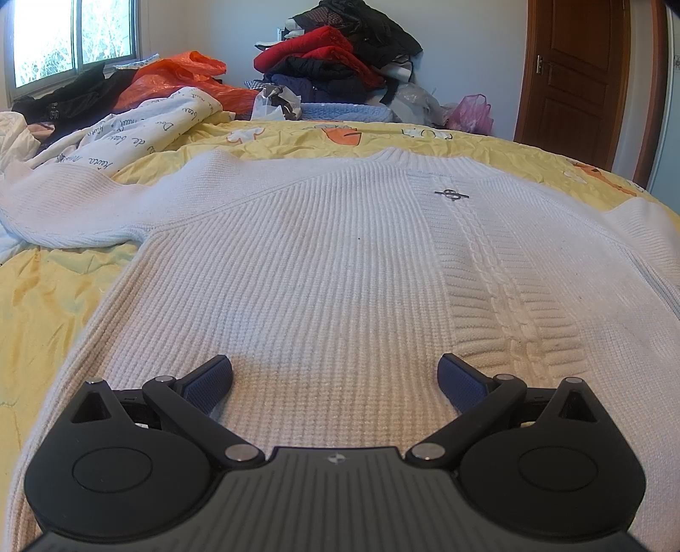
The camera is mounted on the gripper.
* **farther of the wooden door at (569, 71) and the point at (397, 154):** the wooden door at (569, 71)
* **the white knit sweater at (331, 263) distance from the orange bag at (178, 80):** 0.83 meters
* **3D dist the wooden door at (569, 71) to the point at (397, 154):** 2.28 meters
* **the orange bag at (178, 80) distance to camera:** 0.67 meters
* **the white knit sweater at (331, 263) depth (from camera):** 0.20 meters
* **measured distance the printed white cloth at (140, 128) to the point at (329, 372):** 0.51 meters
